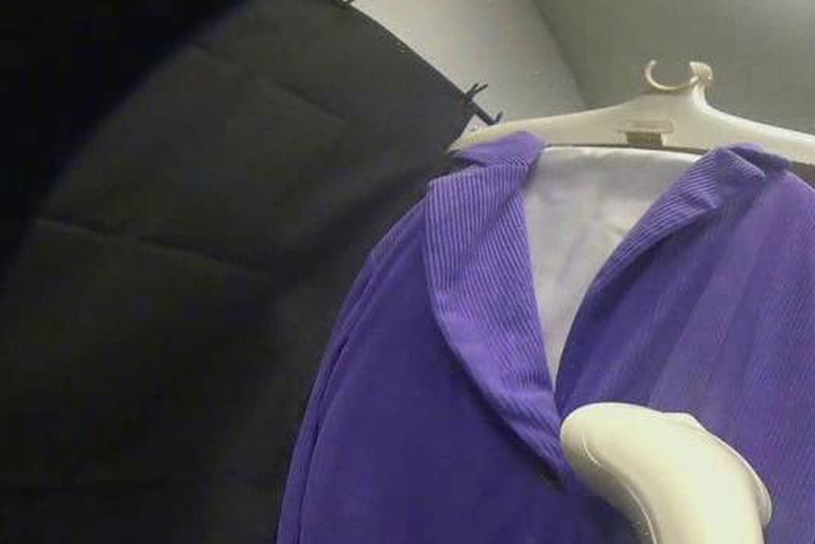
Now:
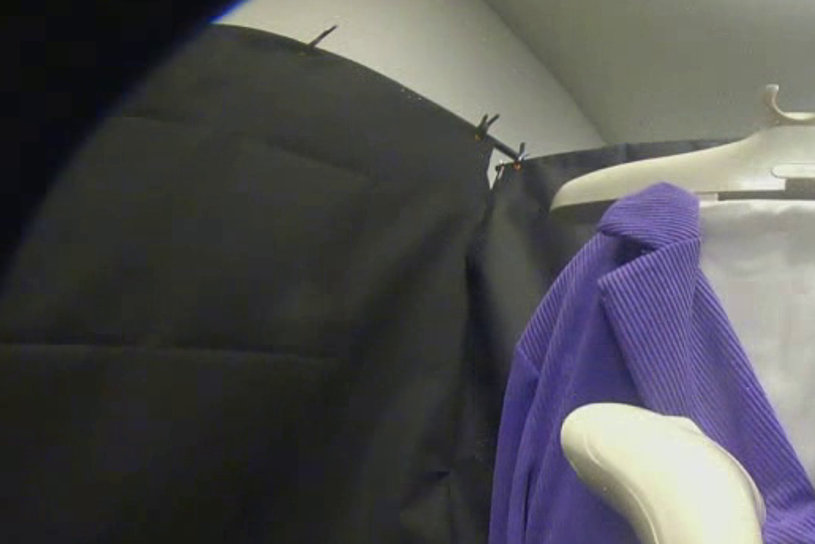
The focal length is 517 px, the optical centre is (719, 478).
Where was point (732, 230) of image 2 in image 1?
[559, 168]
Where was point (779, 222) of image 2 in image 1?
[599, 163]
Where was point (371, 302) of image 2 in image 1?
[318, 234]
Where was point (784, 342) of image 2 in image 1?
[567, 258]
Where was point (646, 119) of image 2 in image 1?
hidden
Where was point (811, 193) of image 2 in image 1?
[645, 145]
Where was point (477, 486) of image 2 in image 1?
hidden
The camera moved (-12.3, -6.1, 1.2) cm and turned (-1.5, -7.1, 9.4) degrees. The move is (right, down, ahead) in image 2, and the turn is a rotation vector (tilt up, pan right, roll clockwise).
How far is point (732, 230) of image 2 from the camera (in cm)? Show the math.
Same point in image 1: (559, 168)
Lens distortion: too large to triangulate
Estimated depth: about 29.2 cm
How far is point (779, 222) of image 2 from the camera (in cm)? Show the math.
Same point in image 1: (599, 163)
Lens distortion: too large to triangulate
Estimated depth: about 28.9 cm
